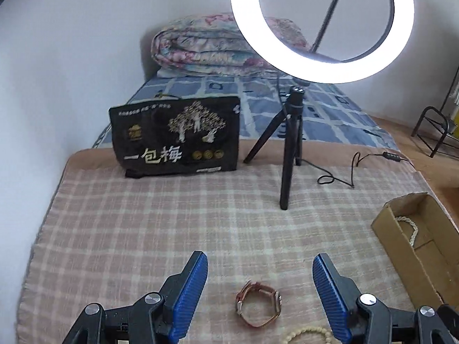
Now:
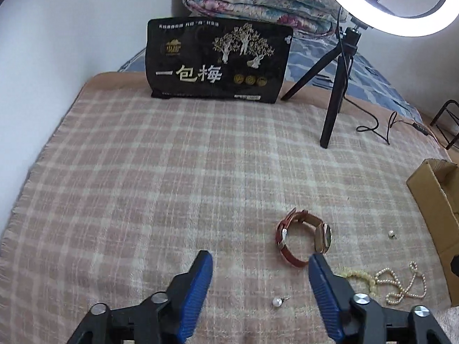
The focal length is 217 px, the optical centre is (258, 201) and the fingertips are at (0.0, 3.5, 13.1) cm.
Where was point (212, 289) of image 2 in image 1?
out of view
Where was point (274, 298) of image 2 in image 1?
out of view
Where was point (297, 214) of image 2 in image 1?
[252, 286]
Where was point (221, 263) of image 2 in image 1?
[193, 330]
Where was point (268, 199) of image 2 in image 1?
[228, 273]
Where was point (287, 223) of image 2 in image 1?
[243, 295]
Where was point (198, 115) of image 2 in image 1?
[166, 195]
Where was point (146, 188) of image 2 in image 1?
[129, 271]
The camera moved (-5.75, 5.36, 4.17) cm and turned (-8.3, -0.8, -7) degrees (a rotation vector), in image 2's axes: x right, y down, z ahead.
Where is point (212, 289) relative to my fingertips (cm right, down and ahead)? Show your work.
Same point in image 1: out of view, so can't triangulate
Depth by eye ~ 18.4 cm
Right of the camera ~ -4.2 cm
Down from the camera ~ 8.1 cm
From the fingertips = (right, down, depth) - fingertips = (-4.2, 8.1, 18.4) - (0.0, 3.5, 13.1) = (-4.2, 4.6, 5.3) cm
Between the fingers? no
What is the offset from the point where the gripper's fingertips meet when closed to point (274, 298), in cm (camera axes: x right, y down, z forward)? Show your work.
Same point in image 1: out of view, so can't triangulate
Depth by eye ~ 18.8 cm
Right of the camera ~ 1.6 cm
Down from the camera ~ 9.1 cm
From the fingertips = (right, down, depth) - fingertips = (1.6, 9.1, 18.8) - (0.0, 3.5, 13.1) = (1.6, 5.6, 5.7) cm
Between the fingers? no
